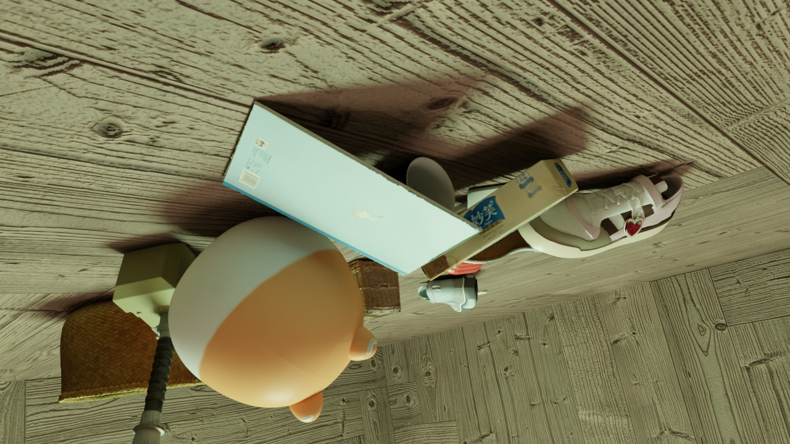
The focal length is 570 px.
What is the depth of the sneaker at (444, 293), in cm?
162.8
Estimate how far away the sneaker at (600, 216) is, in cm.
90.9
